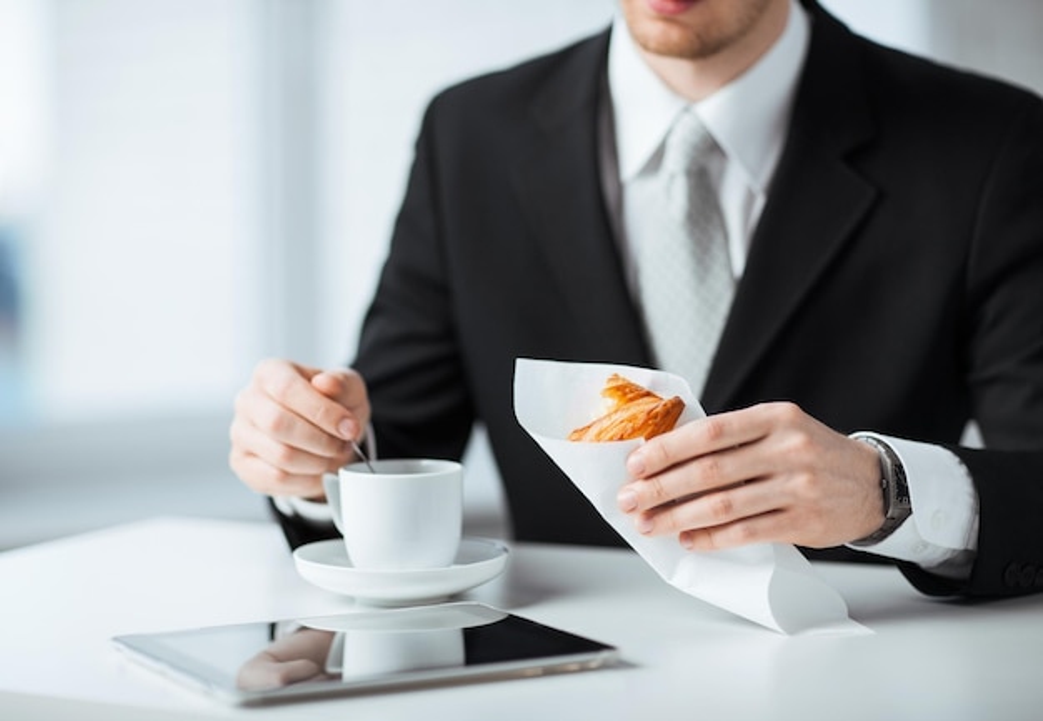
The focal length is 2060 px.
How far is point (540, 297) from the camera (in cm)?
166.3
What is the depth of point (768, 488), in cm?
119.3
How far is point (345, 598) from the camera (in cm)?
128.0
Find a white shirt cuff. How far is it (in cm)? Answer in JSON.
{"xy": [933, 510], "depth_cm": 127.1}
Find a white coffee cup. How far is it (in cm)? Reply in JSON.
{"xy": [399, 513], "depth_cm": 125.5}
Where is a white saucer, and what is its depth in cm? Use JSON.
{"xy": [400, 583], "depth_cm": 123.2}
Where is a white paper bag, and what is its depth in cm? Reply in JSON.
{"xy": [605, 472], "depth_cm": 117.6}
